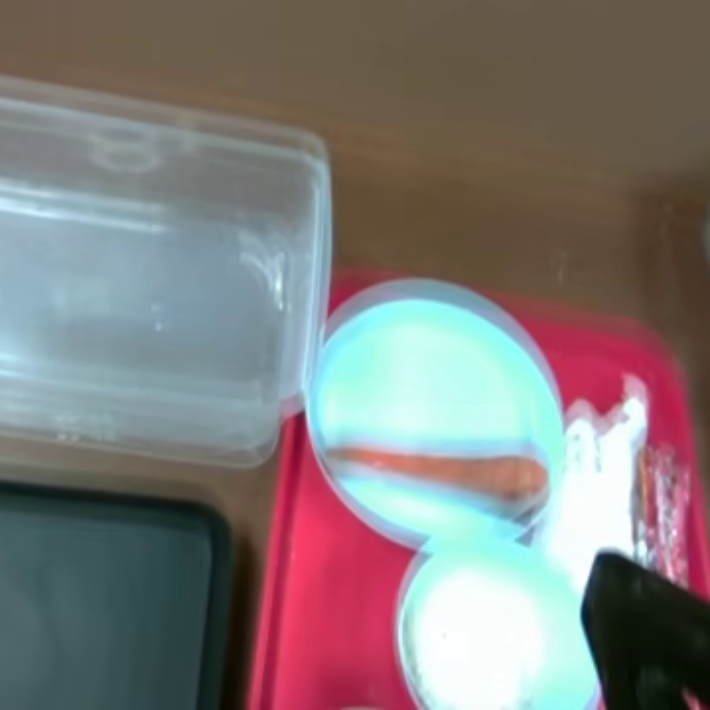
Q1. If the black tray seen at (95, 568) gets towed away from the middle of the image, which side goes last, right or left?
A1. right

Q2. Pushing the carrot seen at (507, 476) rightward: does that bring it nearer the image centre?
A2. no

